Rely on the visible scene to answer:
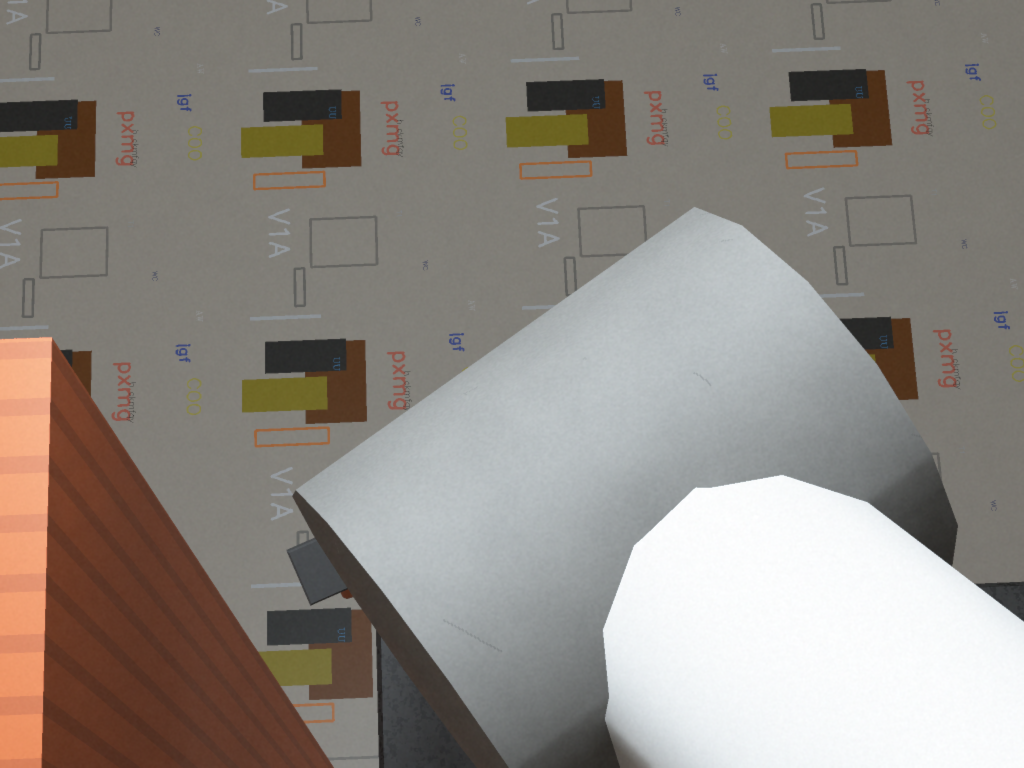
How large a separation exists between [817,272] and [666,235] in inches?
55.00

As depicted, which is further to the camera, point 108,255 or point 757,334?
point 108,255

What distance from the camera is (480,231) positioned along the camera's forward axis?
71.37 inches

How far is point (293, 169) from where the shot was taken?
1830mm

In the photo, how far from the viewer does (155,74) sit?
6.093 ft

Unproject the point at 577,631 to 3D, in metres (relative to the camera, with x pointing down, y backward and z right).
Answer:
(0.044, -0.382, 0.012)

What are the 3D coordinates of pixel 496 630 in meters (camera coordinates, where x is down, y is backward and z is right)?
(0.044, -0.379, -0.003)

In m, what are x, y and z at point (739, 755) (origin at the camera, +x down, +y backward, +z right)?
(0.063, -0.358, 0.038)

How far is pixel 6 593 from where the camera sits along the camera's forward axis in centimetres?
50.5

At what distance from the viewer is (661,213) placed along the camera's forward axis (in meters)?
1.817

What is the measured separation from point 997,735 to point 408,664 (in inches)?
5.66

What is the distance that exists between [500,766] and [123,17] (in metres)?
1.567

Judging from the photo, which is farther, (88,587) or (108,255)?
(108,255)

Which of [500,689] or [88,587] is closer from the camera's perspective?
[500,689]

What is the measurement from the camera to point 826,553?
37.2 centimetres

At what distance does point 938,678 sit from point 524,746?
0.253ft

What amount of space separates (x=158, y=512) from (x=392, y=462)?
29.3 centimetres

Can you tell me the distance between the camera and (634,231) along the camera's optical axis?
1812 mm

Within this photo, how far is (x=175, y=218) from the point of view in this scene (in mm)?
1817

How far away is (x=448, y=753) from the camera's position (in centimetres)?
79.1

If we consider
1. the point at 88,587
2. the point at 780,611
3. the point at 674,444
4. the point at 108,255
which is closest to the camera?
the point at 780,611

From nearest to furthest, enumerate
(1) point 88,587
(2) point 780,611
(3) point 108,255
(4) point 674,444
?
(2) point 780,611 < (4) point 674,444 < (1) point 88,587 < (3) point 108,255

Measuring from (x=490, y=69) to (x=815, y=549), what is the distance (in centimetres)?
151.7
